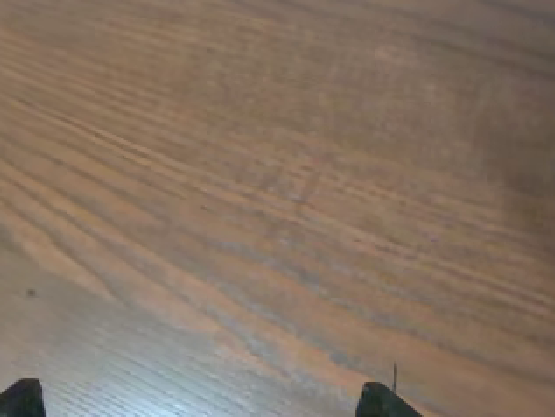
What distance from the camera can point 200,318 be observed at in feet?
1.007

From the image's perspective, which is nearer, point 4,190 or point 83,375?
point 83,375

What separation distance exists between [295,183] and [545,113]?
0.128 meters

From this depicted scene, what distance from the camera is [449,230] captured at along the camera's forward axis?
29.6cm

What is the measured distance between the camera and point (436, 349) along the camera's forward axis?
28.5cm

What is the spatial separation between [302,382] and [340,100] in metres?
0.152

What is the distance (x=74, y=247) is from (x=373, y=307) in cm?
17.5

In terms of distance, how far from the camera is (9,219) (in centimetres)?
34.0

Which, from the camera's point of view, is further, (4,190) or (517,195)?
(4,190)

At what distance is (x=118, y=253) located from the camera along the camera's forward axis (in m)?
0.323

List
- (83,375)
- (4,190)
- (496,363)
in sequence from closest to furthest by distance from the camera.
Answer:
1. (496,363)
2. (83,375)
3. (4,190)

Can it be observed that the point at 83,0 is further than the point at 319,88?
Yes

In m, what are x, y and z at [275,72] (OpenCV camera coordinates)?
(-0.002, -0.078, 0.330)

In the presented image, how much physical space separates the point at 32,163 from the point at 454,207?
25.0cm

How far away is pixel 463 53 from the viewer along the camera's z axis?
31.4cm

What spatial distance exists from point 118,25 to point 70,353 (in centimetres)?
20.6

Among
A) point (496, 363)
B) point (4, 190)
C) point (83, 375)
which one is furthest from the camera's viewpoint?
point (4, 190)

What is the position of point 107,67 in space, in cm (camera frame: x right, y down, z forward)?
(-10.8, -9.0, 35.1)

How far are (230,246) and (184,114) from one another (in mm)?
85

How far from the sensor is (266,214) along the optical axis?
0.313 meters

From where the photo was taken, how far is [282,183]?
316 millimetres

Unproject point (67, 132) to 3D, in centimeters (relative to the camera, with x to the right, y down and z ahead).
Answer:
(-13.3, -4.8, 34.6)

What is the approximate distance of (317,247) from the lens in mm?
305
